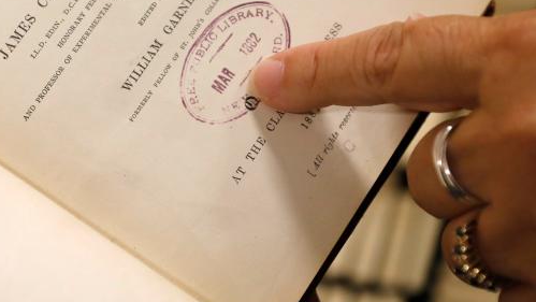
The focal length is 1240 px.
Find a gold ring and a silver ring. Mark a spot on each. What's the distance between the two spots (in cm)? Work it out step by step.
Gold ring: at (472, 260), depth ≈ 33.2 cm
Silver ring: at (444, 163), depth ≈ 32.9 cm
Difference across the image ≈ 2.7 cm
Depth difference = 33.2 − 32.9 = 0.3 cm
Distance = √(difference across the image² + depth difference²) = √(2.7² + 0.3²) = 2.7 cm
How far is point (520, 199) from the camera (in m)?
0.311
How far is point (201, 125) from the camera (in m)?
0.332
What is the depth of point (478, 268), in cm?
33.2
